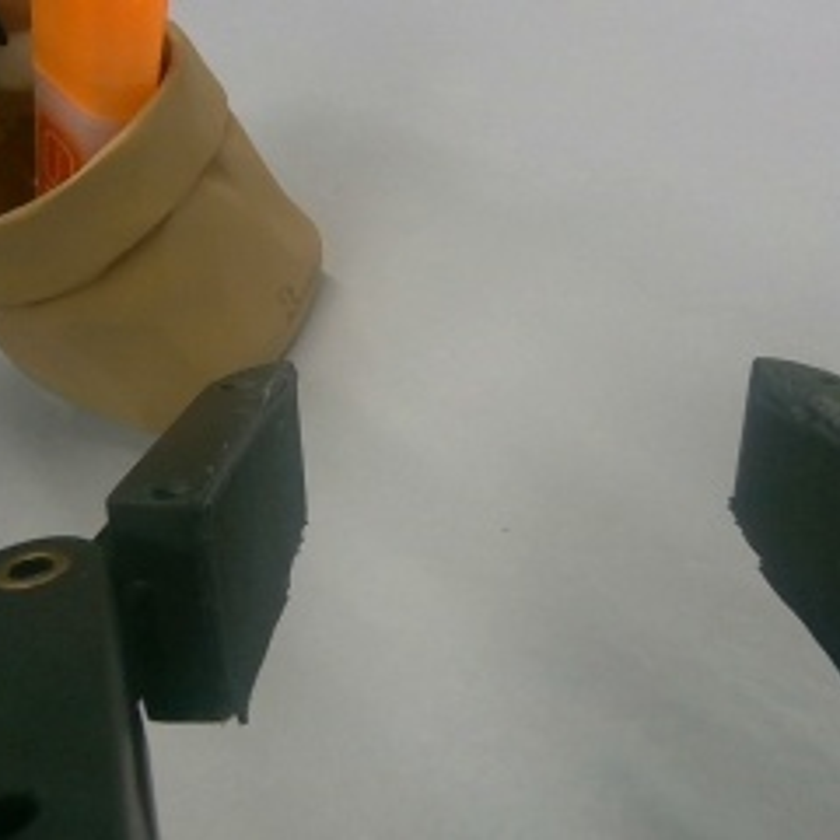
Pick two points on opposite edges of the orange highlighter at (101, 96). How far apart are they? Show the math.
Physical size ≈ 2.3 cm
Endpoints: (36, 96), (148, 96)
Apparent size = 148 − 36 = 112 px
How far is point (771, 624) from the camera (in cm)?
14.7
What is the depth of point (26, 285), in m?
0.150
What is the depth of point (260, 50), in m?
0.309
